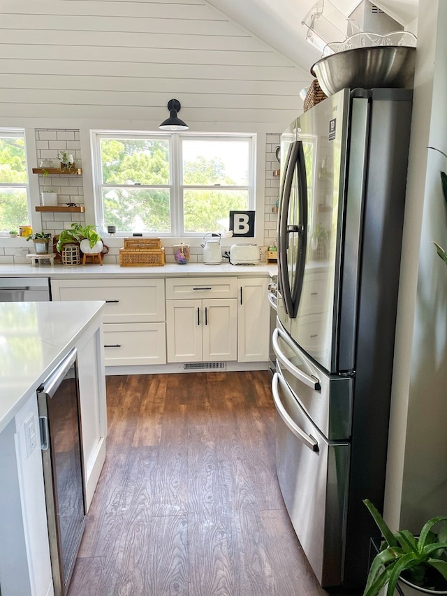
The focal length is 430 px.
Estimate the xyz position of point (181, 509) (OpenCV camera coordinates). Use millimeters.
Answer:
(-197, 985, 2008)

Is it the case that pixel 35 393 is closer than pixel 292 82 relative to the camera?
Yes

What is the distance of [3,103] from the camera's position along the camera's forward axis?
372 cm

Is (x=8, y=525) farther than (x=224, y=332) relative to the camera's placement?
No

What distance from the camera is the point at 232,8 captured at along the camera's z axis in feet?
11.3

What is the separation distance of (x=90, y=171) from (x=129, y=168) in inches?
14.2

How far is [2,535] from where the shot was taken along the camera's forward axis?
1.13m

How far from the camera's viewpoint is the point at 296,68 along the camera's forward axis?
12.6ft

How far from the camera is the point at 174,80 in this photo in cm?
380

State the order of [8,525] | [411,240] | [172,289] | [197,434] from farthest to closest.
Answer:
[172,289] > [197,434] > [411,240] > [8,525]

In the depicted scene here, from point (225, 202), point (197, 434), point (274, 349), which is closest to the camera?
point (274, 349)

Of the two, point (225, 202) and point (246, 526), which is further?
point (225, 202)

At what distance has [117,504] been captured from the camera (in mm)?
2041

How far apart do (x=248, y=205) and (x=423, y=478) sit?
3.17m

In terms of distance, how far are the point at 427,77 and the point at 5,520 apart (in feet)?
5.50

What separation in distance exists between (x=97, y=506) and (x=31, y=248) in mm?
2686

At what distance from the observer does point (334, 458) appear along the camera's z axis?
1.47m

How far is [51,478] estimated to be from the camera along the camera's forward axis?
4.36 ft

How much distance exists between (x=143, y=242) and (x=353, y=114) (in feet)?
9.34

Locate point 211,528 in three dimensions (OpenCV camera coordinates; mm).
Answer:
(-54, 1009, 1883)

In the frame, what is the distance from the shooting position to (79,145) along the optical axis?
385cm

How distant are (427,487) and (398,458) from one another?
0.45 feet

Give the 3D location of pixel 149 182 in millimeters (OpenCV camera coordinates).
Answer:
(-705, -1093, 4078)
